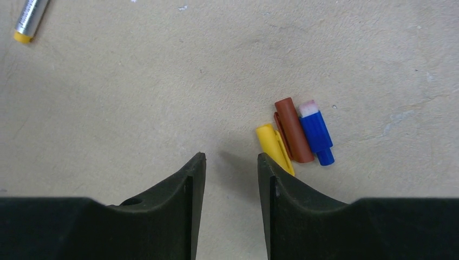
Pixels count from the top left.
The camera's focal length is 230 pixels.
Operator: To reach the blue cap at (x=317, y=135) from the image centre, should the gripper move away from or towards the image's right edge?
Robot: towards
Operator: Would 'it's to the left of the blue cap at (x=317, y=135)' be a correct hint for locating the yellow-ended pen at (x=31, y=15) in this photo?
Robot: yes
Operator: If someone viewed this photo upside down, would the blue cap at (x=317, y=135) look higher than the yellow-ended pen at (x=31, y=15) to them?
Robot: yes
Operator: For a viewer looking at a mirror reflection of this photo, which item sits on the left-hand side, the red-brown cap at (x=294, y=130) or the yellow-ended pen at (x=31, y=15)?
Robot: the red-brown cap
